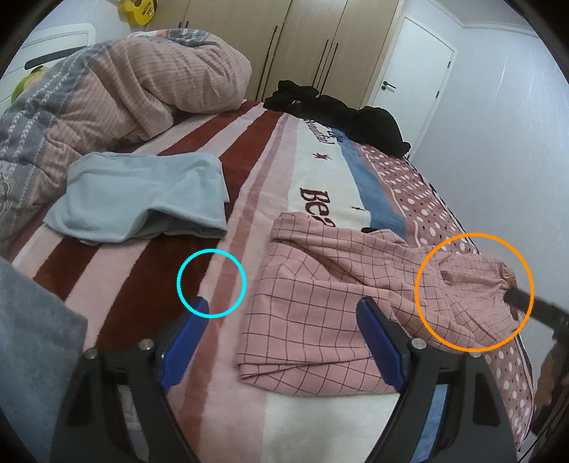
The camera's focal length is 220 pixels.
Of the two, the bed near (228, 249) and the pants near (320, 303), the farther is the bed.
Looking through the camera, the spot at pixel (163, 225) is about two hundred eleven millimetres away.
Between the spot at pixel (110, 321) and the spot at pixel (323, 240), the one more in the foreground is the spot at pixel (110, 321).
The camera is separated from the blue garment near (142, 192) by two hundred thirty-one millimetres.
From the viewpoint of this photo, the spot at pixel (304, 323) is one hundred seventy-two millimetres away.
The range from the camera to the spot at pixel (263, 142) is four hundred ninety-eight millimetres.
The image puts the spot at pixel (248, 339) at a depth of one hundred fifty-eight millimetres.
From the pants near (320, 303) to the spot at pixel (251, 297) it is sixty-four millimetres.
